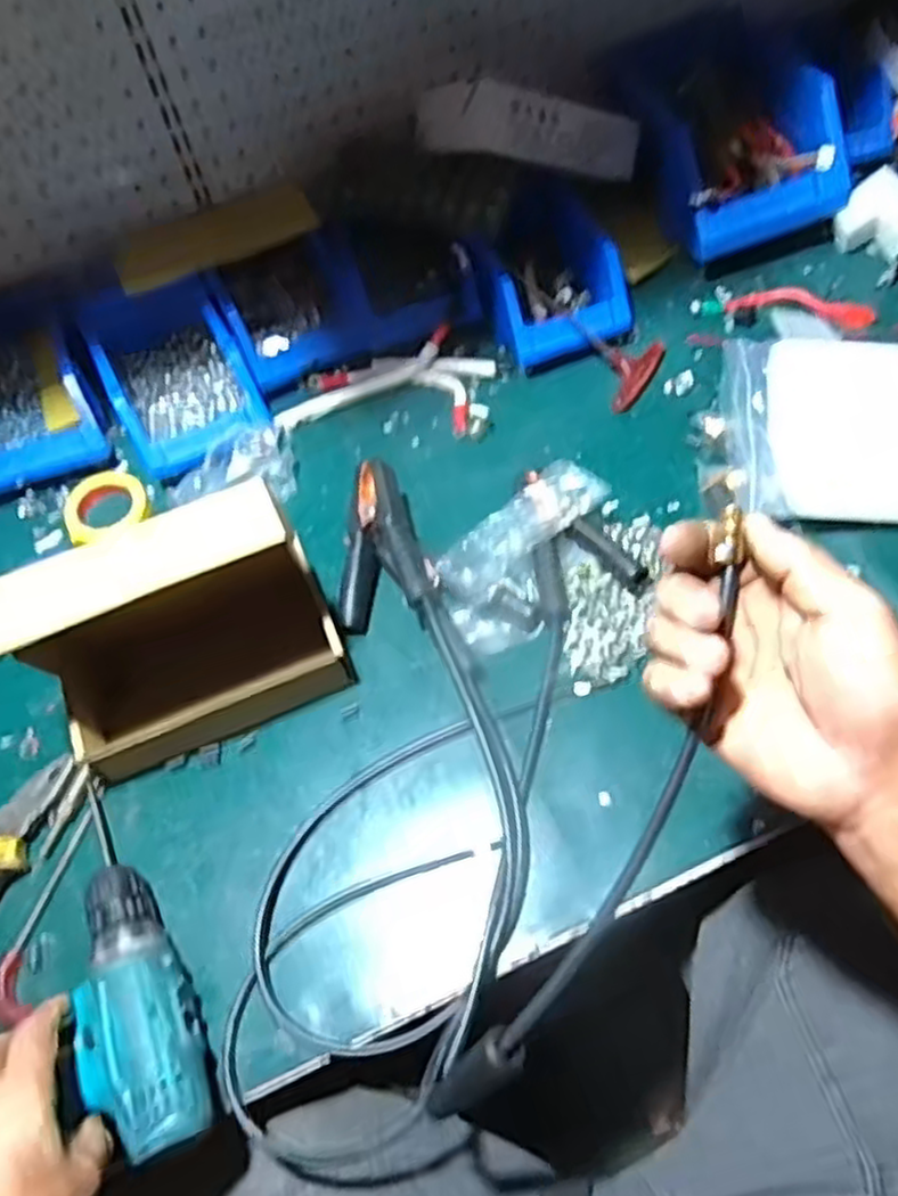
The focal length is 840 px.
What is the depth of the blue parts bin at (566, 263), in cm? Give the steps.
Endpoints: (524, 185), (580, 357)
Physical size: about 16.9 cm
Size in the image = sqrt((580 - 524)^2 + (357 - 185)^2) = 181 px
Depth = focal length * physical size / size in the image = 840 * 16.9 / 181 = 78.4 cm
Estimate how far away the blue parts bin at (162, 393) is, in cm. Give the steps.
Endpoints: (109, 293), (193, 470)
Physical size: about 17.7 cm
Size in the image = sqrt((193 - 109)^2 + (470 - 293)^2) = 196 px
Depth = focal length * physical size / size in the image = 840 * 17.7 / 196 = 75.9 cm
